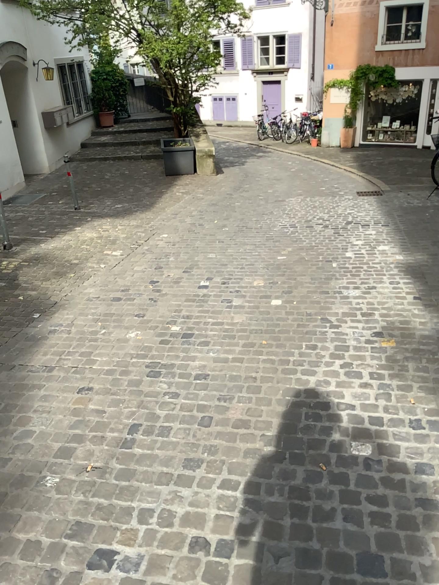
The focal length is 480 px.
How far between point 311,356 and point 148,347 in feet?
3.49

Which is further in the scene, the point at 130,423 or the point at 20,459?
the point at 130,423

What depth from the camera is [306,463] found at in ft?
6.95

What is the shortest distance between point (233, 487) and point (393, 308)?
2064mm

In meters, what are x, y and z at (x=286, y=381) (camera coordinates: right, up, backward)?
(0.38, -0.54, -2.74)

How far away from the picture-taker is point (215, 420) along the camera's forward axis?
245cm

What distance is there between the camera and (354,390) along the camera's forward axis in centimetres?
261

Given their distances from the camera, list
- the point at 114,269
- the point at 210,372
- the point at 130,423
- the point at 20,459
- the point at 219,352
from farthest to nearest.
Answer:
the point at 114,269 → the point at 219,352 → the point at 210,372 → the point at 130,423 → the point at 20,459

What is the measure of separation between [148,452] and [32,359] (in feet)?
4.34

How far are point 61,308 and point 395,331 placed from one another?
2544 mm

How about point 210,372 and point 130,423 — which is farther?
point 210,372

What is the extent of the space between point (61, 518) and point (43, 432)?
2.04ft

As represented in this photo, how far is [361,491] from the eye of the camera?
1956 millimetres

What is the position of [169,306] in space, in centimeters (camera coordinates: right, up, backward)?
(-39, -16, -386)

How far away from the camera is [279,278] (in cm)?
430

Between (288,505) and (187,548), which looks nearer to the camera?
(187,548)

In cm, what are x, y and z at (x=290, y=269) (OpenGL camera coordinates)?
(67, 15, -452)

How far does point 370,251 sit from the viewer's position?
192 inches

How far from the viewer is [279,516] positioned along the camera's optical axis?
1862 mm

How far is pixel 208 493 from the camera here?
6.56 feet

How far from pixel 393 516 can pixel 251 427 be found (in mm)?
760

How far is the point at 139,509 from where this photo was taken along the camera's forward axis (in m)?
1.94

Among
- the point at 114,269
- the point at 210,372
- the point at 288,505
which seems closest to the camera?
the point at 288,505
